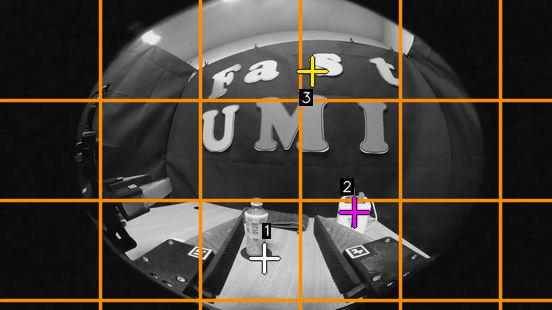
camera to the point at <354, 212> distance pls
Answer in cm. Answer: 38 centimetres
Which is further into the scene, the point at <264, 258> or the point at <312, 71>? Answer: the point at <312, 71>
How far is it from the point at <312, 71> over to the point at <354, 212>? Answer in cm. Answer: 87 centimetres
